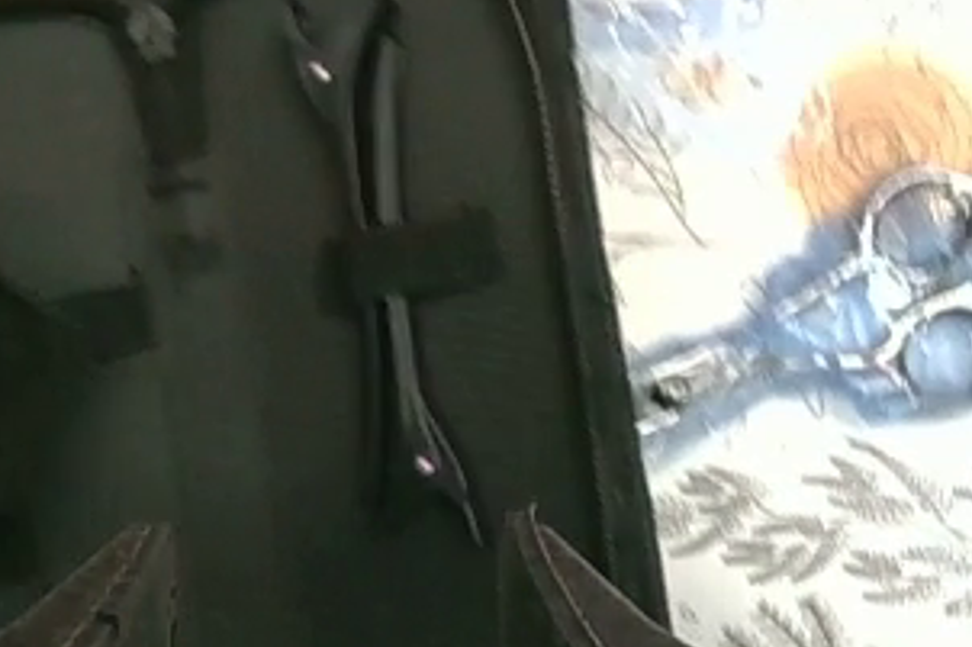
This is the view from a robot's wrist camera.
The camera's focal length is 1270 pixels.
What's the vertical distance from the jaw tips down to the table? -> Roughly 6.0 inches
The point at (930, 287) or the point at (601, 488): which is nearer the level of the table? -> The point at (930, 287)
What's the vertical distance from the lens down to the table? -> Roughly 11.9 inches
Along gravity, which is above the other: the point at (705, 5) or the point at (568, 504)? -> The point at (568, 504)
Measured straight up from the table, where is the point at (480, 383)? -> Roughly 0.7 inches
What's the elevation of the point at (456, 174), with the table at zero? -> Roughly 0.7 inches
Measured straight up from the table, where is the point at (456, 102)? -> Roughly 0.7 inches
